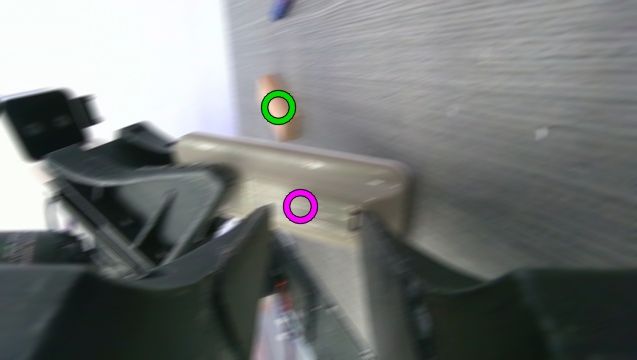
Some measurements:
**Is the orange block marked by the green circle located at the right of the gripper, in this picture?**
Nope.

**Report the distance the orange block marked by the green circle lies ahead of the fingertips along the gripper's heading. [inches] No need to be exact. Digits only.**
6

